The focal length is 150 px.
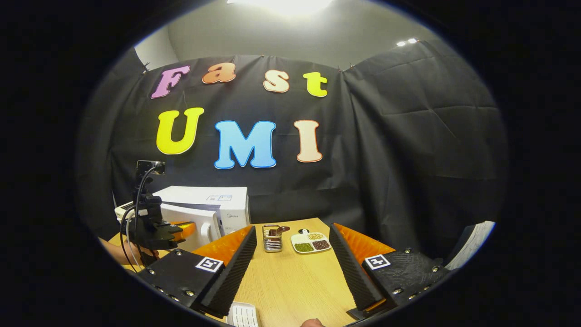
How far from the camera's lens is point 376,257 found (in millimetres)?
65

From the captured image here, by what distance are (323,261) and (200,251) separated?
0.46 m

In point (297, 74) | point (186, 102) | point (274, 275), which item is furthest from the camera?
point (297, 74)

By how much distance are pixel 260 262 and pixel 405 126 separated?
3.196 ft

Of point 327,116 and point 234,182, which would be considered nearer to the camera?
point 234,182

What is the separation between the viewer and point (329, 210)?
874 millimetres

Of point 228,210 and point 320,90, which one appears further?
point 320,90

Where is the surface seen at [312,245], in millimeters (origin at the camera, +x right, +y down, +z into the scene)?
(79, 351, 490)

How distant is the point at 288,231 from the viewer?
0.65 m

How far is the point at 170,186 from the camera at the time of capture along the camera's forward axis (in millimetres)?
557

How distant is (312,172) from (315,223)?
0.34m

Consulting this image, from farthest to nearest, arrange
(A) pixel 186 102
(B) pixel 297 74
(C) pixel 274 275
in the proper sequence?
(B) pixel 297 74, (A) pixel 186 102, (C) pixel 274 275

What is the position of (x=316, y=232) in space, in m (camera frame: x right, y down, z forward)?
(0.112, 0.342, 0.600)

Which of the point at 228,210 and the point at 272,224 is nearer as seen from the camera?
the point at 228,210

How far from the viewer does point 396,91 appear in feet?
1.92

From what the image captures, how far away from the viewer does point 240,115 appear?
0.76 metres

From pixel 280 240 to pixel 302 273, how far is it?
174 millimetres

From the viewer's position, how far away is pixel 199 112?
2.239ft

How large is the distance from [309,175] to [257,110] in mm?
545

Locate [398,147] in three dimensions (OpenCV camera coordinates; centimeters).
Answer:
(58.9, -11.7, 64.4)

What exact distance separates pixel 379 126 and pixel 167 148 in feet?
4.21

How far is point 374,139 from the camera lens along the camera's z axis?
2.583ft

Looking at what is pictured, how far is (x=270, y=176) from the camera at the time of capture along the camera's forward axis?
804 millimetres
